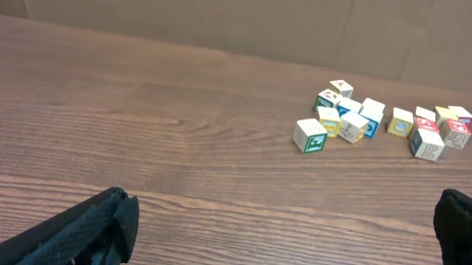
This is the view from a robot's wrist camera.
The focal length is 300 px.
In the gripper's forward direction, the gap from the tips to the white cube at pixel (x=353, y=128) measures 27.7 centimetres.
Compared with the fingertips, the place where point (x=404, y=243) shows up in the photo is lower.
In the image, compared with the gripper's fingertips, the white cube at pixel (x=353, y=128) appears higher.
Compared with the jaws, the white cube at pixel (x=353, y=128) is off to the right.
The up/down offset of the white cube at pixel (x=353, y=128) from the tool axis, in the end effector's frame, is 14.1 centimetres down.
